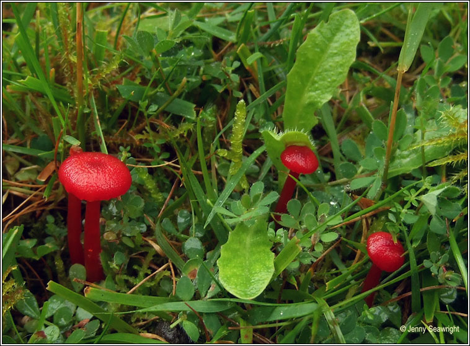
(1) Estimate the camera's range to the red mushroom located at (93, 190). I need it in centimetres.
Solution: 16.7 centimetres
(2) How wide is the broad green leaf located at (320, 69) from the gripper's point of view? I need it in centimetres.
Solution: 1.6 centimetres
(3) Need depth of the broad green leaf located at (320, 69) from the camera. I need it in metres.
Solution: 0.192 metres
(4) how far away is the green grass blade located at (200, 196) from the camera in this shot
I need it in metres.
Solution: 0.185 metres
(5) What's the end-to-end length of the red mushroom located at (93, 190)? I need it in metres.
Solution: 0.034 metres
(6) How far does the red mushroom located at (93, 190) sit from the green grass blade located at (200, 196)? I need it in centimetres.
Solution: 3.2 centimetres
